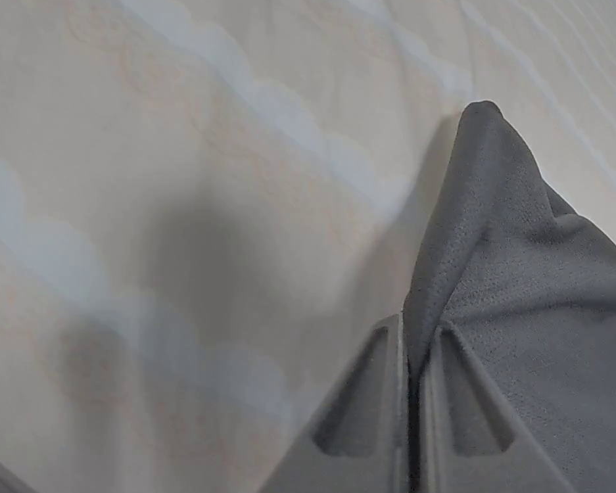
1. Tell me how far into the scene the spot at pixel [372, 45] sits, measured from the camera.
0.128 m.
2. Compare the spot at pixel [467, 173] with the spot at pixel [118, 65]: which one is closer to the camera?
The spot at pixel [118, 65].
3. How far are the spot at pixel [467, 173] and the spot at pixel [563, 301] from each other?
0.090 m.
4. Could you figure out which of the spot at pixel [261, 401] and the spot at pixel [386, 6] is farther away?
The spot at pixel [386, 6].
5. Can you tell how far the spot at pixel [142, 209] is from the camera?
0.092 m.
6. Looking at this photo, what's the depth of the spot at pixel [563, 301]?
0.143 m.
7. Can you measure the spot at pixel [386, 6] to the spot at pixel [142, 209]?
0.138 m.
